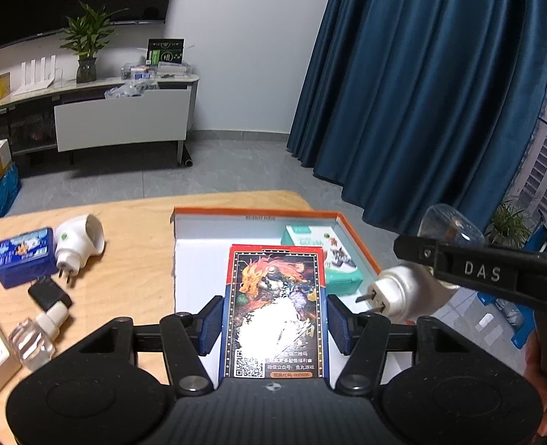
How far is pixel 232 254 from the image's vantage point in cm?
16.3

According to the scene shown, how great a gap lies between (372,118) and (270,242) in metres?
1.066

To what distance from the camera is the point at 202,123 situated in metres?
1.617

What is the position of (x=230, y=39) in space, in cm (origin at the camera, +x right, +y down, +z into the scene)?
(-24.4, -105.7, 130.4)

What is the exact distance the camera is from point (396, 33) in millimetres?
954

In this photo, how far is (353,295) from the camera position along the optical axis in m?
0.322

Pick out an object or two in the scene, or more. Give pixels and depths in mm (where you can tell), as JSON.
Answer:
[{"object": "teal box", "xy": [344, 281], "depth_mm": 301}, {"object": "white cap", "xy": [53, 318], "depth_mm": 183}, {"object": "blue box", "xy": [23, 255]}, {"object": "wooden table", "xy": [129, 223], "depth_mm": 347}]

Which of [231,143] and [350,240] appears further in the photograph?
[231,143]

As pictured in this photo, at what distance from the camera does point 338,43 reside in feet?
4.021

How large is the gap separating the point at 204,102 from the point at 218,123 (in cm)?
17.6

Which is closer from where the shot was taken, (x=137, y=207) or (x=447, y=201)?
(x=137, y=207)

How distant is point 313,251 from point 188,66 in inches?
59.86

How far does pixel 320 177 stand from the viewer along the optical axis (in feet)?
5.113

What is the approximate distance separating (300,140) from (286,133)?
233 mm

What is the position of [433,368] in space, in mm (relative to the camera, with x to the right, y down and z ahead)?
(43, 38, 56)

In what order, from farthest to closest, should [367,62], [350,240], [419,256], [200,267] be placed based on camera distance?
[367,62] → [350,240] → [200,267] → [419,256]

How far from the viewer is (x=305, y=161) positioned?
1618 mm

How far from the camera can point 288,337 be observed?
0.131 metres
